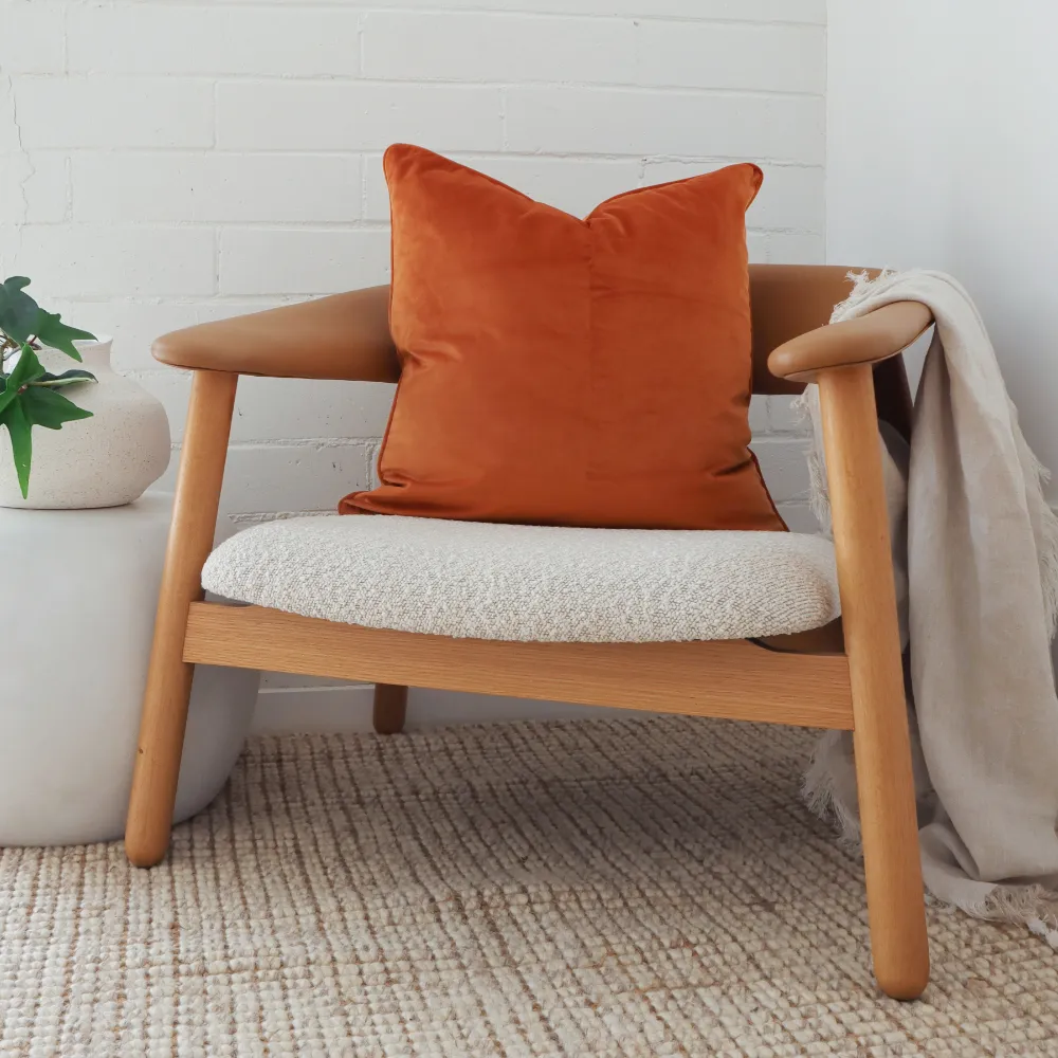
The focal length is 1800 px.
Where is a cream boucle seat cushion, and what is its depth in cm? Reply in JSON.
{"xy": [530, 579], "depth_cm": 160.0}
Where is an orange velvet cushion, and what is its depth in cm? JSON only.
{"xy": [568, 353], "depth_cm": 194.4}
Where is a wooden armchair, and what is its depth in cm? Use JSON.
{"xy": [583, 672], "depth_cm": 166.6}
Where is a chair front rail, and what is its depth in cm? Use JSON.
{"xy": [537, 666], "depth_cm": 167.9}
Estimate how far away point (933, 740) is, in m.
1.771
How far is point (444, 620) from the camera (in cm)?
161.7
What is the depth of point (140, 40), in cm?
233.4
